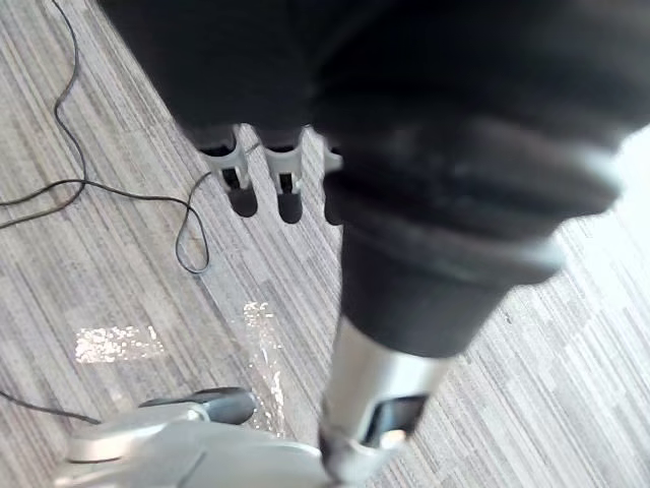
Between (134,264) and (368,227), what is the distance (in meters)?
0.655

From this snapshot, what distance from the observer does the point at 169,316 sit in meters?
0.584

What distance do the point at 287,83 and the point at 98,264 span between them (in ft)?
2.193

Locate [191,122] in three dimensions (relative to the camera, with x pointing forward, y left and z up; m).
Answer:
(0.087, 0.040, 0.037)

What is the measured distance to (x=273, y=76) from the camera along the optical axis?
0.214ft

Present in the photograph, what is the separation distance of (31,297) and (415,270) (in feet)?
2.397

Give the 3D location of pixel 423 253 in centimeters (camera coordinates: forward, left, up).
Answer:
(6.1, -1.8, 0.0)

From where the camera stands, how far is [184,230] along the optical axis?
2.005ft

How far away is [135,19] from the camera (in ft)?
0.189

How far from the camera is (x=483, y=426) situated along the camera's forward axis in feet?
2.361

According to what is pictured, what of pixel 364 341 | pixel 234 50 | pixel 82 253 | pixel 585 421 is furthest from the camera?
pixel 585 421

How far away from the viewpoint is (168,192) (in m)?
0.616

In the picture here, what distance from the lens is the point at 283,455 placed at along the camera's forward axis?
0.254 meters

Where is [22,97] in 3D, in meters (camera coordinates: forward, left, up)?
(0.580, 0.596, 0.301)

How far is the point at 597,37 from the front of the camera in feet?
0.199

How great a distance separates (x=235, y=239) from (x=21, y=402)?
1.455 feet

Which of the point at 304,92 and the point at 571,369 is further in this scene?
the point at 571,369

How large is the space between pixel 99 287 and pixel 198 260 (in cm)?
17.7

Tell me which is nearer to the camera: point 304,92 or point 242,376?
point 304,92

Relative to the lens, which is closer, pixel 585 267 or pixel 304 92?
pixel 304 92

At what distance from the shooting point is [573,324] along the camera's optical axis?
87.8 centimetres

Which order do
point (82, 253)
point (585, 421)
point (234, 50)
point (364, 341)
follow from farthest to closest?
point (585, 421) > point (82, 253) > point (364, 341) > point (234, 50)

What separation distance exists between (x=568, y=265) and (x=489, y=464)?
2.004ft
